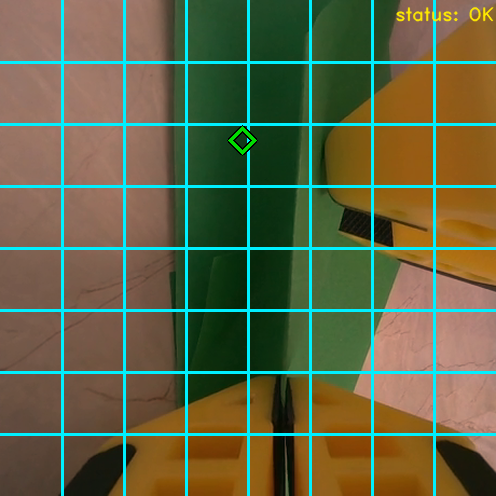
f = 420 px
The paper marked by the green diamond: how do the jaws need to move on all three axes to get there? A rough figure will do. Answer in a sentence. The hand-frame displacement from the fingertips to the paper marked by the green diamond is 1 cm to the left, 5 cm up and 3 cm forward.
